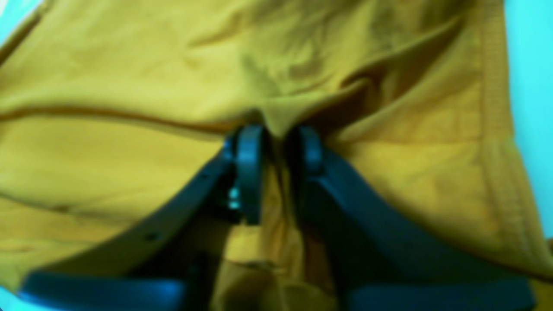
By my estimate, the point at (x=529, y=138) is 4 inches from the camera.
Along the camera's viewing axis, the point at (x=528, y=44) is 4 inches out.
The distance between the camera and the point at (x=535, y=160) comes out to 4 inches.
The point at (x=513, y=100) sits 4 inches from the camera.
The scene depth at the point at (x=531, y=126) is 4 inches.
